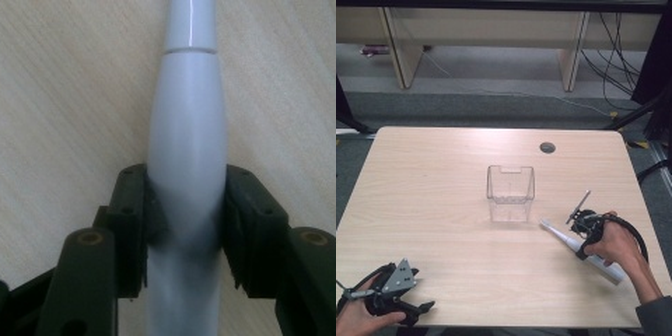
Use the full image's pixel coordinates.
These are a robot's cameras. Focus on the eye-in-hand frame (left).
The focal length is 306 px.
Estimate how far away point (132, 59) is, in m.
0.106
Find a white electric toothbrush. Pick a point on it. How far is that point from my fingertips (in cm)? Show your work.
Where the fingertips would meet: at (179, 185), depth ≈ 11.2 cm
White electric toothbrush: at (188, 140), depth ≈ 8.0 cm
Forward = object depth - fingertip depth = 8.0 - 11.2 = -3.2 cm
Right of the fingertips ≈ 0.0 cm
Down from the fingertips ≈ -1.4 cm
Distance = √(forward² + right² + down²) = √((-3.2)² + 0.0² + (-1.4)²) = 3.5 cm
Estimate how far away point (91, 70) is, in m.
0.107
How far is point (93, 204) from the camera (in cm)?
11.8
